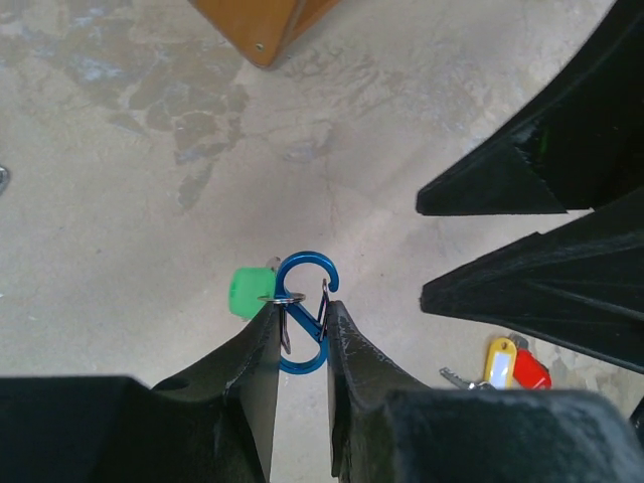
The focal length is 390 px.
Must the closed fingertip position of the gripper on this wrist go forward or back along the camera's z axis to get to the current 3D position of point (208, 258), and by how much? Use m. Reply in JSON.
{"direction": "forward", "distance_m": 0.094}

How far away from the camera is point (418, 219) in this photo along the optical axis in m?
0.300

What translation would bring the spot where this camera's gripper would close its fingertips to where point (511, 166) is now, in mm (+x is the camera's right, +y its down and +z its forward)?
(86, -58, 15)

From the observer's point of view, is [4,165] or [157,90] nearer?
[4,165]

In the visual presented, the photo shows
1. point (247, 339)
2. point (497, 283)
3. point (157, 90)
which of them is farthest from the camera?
point (157, 90)

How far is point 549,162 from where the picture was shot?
0.160 metres

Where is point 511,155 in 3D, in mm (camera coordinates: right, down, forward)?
(76, -37, 159)

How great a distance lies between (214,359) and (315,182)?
19.8 centimetres

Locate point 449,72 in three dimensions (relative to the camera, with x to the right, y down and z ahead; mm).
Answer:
(104, -146, 330)

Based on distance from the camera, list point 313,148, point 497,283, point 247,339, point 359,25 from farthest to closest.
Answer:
point 359,25, point 313,148, point 497,283, point 247,339

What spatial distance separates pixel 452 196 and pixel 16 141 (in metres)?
0.234

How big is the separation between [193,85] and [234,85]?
0.027 metres

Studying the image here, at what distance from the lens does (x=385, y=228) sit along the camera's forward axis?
28.9cm

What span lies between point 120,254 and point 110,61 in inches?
4.65

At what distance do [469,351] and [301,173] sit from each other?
0.612 feet

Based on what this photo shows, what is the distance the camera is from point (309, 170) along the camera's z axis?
10.76 inches

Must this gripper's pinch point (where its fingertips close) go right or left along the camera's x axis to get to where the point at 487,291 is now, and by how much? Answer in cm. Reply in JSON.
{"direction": "right", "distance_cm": 6.3}

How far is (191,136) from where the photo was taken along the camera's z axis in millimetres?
247

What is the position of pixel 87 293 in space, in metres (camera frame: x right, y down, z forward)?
(-0.134, 0.027, 0.216)

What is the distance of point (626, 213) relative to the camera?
0.339 ft

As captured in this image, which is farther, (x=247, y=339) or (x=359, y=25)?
(x=359, y=25)

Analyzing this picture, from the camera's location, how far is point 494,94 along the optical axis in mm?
345

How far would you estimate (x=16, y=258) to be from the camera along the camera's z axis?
207mm

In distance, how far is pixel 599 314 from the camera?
12.9 cm

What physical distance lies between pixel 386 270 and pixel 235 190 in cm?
12.0

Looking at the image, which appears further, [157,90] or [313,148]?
[313,148]

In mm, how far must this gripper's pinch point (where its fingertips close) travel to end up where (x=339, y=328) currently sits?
39
